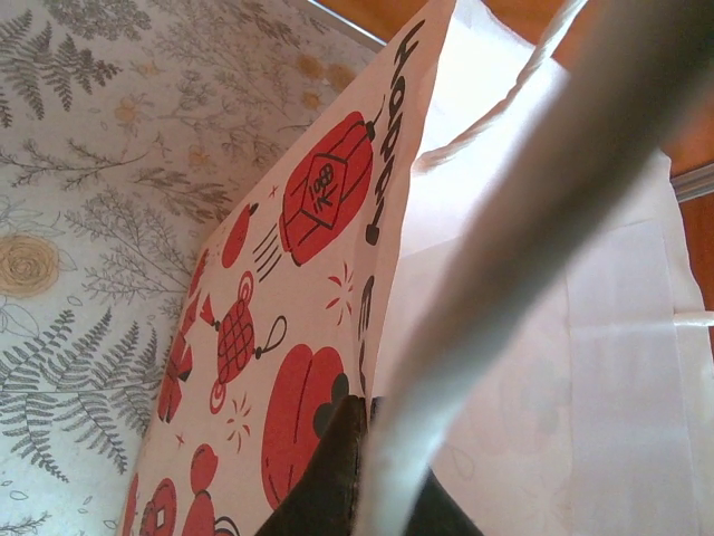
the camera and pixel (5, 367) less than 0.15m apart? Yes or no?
no

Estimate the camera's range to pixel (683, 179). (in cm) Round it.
It's 74cm away.

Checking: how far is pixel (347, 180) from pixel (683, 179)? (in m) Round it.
Estimated: 0.87m.

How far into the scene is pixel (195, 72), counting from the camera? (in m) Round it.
Maybe 0.36m.

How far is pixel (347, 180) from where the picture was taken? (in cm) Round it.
The camera is 10cm from pixel (347, 180).

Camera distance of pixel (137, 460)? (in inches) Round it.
Looks like 11in.

